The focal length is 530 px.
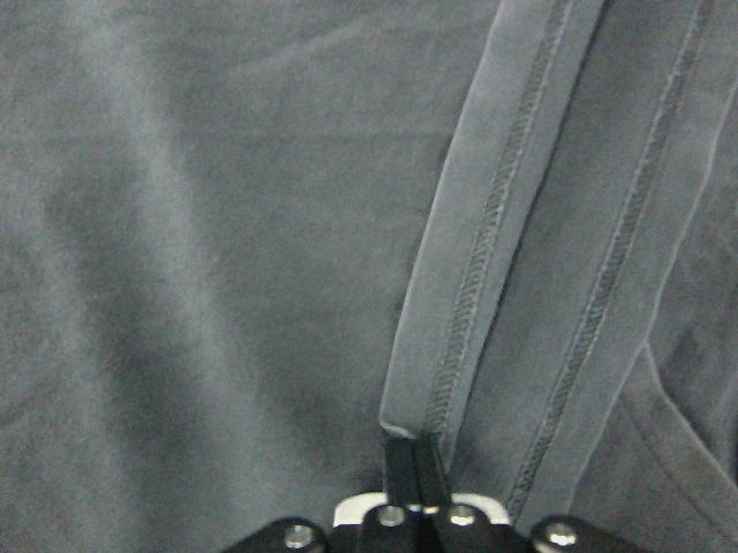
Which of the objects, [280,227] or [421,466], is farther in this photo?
[280,227]

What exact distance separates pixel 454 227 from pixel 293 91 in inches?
2.83

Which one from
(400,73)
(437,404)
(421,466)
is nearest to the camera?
(421,466)

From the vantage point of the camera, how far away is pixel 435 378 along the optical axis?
0.163 m

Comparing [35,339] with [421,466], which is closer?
[421,466]

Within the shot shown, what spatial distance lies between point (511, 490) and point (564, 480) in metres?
0.018

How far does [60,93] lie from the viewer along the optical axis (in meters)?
0.179

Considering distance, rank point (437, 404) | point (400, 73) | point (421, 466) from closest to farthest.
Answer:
point (421, 466)
point (437, 404)
point (400, 73)

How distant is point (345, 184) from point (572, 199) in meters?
0.075

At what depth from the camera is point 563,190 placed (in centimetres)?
17.4

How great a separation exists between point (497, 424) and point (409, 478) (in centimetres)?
5.1

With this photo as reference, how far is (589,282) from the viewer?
16.8 cm

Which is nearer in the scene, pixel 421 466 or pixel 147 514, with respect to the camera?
pixel 421 466

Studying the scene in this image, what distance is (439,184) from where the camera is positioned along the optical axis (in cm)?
17.2

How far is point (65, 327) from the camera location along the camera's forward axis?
0.177 meters

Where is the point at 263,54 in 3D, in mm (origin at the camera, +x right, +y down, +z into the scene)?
(-36, -74, 180)

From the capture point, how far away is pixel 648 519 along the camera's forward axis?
16.8cm

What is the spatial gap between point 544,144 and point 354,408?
0.104 meters

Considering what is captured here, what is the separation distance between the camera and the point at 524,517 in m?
0.165

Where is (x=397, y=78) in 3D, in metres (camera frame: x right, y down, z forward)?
(0.009, -0.067, 0.182)

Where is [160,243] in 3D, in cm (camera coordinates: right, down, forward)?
(-7.0, -1.0, 17.8)

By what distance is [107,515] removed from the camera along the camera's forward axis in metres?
0.173

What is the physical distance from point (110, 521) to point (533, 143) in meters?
0.182
